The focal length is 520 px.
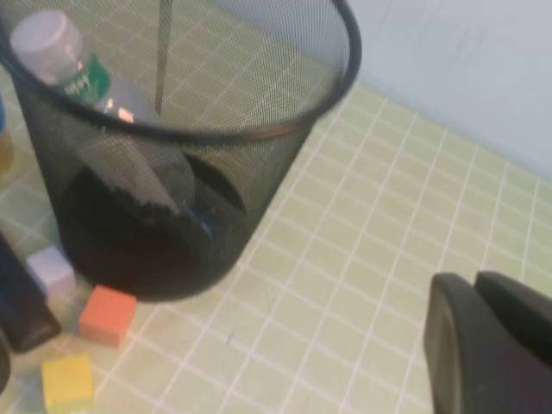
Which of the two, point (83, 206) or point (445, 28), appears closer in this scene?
point (83, 206)

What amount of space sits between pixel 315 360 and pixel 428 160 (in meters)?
0.341

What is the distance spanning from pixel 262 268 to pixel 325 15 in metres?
0.269

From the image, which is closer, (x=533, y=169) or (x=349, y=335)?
(x=349, y=335)

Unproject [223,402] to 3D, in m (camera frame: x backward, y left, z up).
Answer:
(-0.462, 0.044, -0.162)

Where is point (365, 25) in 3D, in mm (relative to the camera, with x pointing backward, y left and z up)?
(-685, -118, 251)

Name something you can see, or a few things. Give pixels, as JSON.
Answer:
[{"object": "wastebasket", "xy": [260, 129]}]

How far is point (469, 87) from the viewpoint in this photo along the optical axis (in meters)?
0.686

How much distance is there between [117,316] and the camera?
0.455 metres

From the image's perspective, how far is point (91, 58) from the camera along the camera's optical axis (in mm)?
360

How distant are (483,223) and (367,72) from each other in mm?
259

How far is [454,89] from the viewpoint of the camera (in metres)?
0.697

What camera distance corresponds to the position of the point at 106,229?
398 mm

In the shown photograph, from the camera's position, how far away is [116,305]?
0.460 meters

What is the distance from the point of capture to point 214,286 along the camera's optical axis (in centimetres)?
52.5

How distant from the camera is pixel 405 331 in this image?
54.5cm

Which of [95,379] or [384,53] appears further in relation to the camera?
[384,53]

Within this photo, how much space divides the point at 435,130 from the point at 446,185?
3.95 inches
